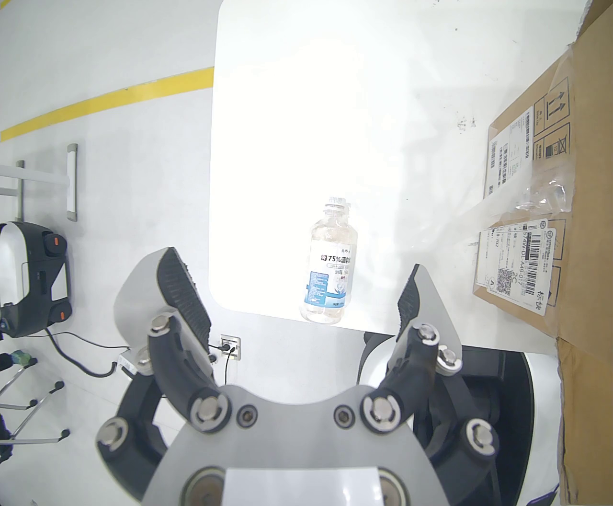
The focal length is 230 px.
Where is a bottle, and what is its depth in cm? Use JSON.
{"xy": [330, 269], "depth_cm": 31.2}
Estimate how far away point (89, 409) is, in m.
1.467
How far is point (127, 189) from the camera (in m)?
1.231
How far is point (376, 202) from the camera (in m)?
0.347
